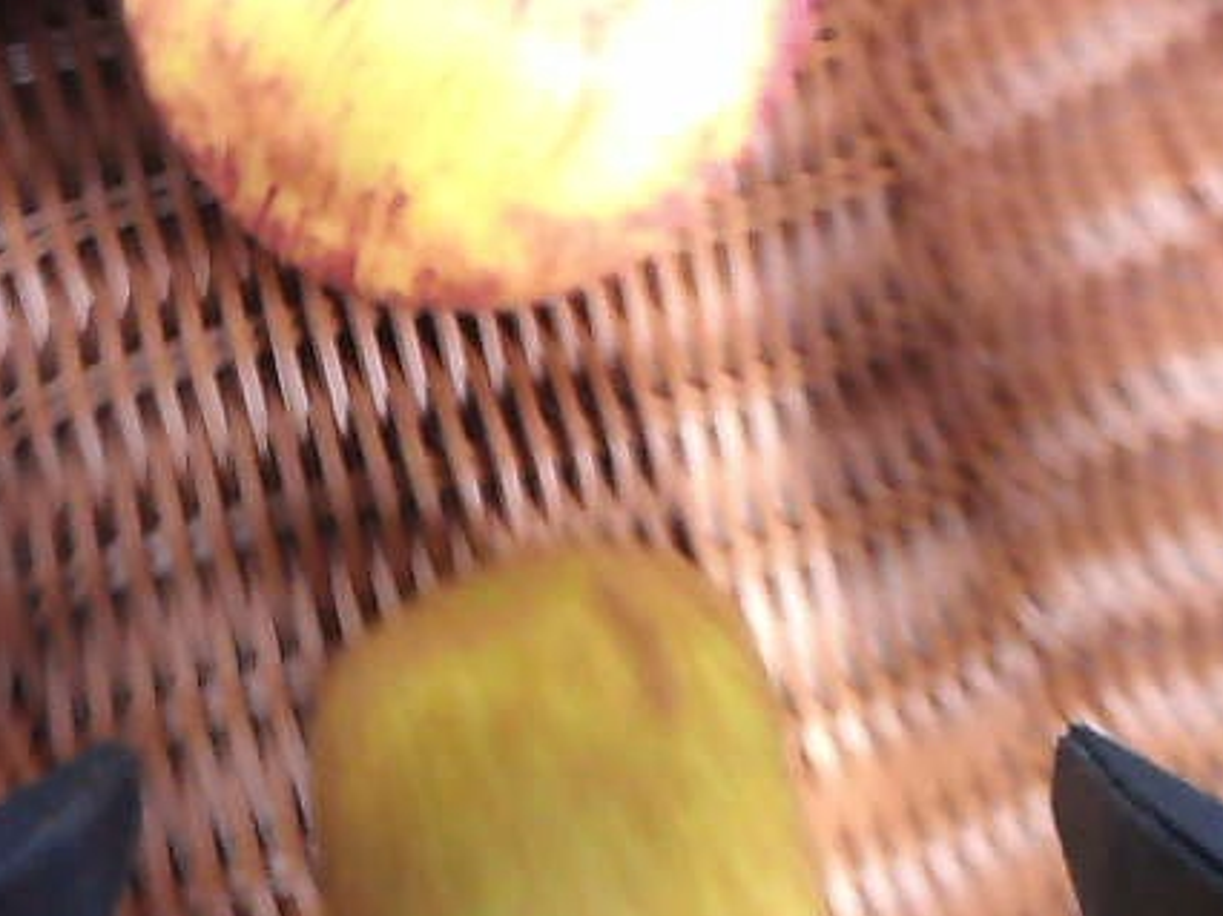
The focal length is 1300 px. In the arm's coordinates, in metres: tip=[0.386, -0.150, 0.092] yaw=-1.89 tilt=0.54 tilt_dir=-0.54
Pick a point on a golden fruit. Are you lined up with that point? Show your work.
Golden fruit: pixel (567, 871)
Spot straight below the gripper: (612, 771)
Error right in the picture ≈ -0.004 m
Error up in the picture ≈ -0.009 m
Picture right, in the arm's axes = (cos(yaw), sin(yaw)) = (cos(-1.89), sin(-1.89)) = (-0.314, -0.949)
Picture up, in the arm's axes = (-sin(yaw), cos(yaw)) = (0.949, -0.314)
Move = error right × picture right + error up × picture up = -0.004 × (-0.314, -0.949) + (-0.009) × (0.949, -0.314) = (-0.007, 0.007) m
New position = tip + move = (0.386, -0.150) + (-0.007, 0.007) = (0.379, -0.143) m
Length of the move = √((-0.007)² + 0.007²) = 0.010 m
Lined up (within 0.02 m)? 0.010 < 0.02, so yes
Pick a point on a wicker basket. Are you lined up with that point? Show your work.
Wicker basket: pixel (1040, 343)
Spot straight below the gripper: (612, 771)
Error right in the picture ≈ 0.062 m
Error up in the picture ≈ 0.052 m
Picture right, in the arm's axes = (cos(yaw), sin(yaw)) = (cos(-1.89), sin(-1.89)) = (-0.314, -0.949)
Picture up, in the arm's axes = (-sin(yaw), cos(yaw)) = (0.949, -0.314)
Move = error right × picture right + error up × picture up = 0.062 × (-0.314, -0.949) + 0.052 × (0.949, -0.314) = (0.030, -0.075) m
New position = tip + move = (0.386, -0.150) + (0.030, -0.075) = (0.416, -0.225) m
Length of the move = √(0.030² + (-0.075)²) = 0.081 m
Lined up (within 0.02 m)? 0.081 ≥ 0.02, so no
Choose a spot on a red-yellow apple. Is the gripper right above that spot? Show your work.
Red-yellow apple: pixel (480, 10)
Spot straight below the gripper: (612, 771)
Error right in the picture ≈ -0.013 m
Error up in the picture ≈ 0.066 m
Picture right, in the arm's axes = (cos(yaw), sin(yaw)) = (cos(-1.89), sin(-1.89)) = (-0.314, -0.949)
Picture up, in the arm's axes = (-sin(yaw), cos(yaw)) = (0.949, -0.314)
Move = error right × picture right + error up × picture up = -0.013 × (-0.314, -0.949) + 0.066 × (0.949, -0.314) = (0.067, -0.008) m
New position = tip + move = (0.386, -0.150) + (0.067, -0.008) = (0.453, -0.158) m
Length of the move = √(0.067² + (-0.008)²) = 0.067 m
Lined up (within 0.02 m)? 0.067 ≥ 0.02, so no
